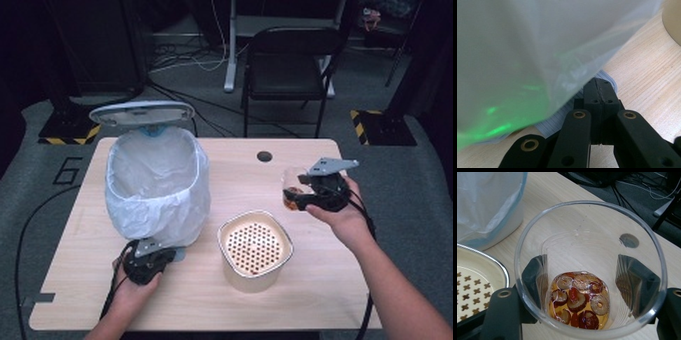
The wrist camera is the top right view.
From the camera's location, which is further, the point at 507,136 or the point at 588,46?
the point at 588,46

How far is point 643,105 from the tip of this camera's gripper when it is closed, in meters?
0.05

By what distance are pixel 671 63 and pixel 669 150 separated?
0.14 m

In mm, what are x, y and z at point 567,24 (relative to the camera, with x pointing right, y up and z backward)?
(-2, 67, -170)

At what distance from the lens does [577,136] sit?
57 mm

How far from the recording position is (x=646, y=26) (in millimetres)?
187

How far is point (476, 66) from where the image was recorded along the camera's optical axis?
0.14m

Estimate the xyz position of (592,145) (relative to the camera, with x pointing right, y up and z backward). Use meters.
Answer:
(0.016, -0.043, -0.104)

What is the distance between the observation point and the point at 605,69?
0.482 ft

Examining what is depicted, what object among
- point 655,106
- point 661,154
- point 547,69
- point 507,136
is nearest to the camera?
point 661,154

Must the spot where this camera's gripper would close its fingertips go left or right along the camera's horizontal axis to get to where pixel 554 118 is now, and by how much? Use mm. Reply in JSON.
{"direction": "left", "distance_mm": 30}

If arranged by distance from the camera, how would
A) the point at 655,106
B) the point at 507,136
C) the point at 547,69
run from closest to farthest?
the point at 507,136 < the point at 655,106 < the point at 547,69

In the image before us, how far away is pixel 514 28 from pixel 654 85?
0.14 meters

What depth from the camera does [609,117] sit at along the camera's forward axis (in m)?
0.08

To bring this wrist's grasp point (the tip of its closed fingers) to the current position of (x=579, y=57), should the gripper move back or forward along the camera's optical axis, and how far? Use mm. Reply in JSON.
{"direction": "forward", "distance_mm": 50}

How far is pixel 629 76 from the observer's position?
14.2 cm

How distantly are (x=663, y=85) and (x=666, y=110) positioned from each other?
2.7cm

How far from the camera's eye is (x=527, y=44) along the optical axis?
0.15 meters

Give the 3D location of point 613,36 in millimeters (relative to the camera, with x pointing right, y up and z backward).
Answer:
(53, 57, -175)

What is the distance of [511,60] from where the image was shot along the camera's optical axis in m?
0.15

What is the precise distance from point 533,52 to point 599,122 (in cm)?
10.1

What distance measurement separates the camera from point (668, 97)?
130 millimetres

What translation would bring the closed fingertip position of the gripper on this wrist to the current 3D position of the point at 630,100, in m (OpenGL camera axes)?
(0.033, -0.007, -0.016)

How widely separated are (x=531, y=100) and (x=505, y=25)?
7.3 cm

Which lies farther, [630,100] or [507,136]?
[630,100]

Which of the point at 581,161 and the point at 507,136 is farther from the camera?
the point at 507,136

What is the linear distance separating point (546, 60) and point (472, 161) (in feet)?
0.33
